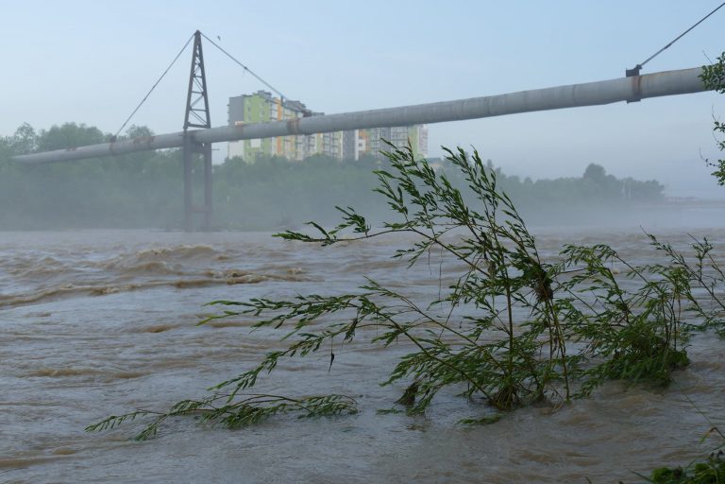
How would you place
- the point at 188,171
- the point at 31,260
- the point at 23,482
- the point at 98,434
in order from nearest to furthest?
the point at 23,482 < the point at 98,434 < the point at 31,260 < the point at 188,171

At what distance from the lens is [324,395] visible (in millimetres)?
3557

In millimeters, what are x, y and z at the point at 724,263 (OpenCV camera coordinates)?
(6507, 382, 13727)

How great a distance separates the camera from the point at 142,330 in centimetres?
640

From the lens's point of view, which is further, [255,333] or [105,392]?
[255,333]

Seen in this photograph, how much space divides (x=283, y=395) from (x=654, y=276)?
7828mm

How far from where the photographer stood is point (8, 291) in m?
10.1

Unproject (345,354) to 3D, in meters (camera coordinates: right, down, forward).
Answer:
(-0.12, 0.74, 5.03)

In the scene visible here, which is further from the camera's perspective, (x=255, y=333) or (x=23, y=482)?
(x=255, y=333)

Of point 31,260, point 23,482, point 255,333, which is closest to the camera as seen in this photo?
point 23,482

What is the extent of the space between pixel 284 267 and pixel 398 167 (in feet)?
36.0

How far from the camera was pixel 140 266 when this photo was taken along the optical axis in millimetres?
12781

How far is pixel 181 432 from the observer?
317 cm

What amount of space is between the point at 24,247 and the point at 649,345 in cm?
2874

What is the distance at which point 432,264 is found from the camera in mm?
14016

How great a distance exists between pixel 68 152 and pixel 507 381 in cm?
6530

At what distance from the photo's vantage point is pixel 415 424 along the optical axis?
10.4ft

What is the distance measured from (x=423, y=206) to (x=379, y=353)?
87.0 inches

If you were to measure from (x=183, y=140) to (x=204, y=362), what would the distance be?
51.8m

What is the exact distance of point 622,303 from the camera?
362 cm

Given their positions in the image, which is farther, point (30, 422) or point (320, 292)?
point (320, 292)

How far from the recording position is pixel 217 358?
5.05 m

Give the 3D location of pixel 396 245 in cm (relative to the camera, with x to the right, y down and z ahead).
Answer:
(116, 11, 2577)
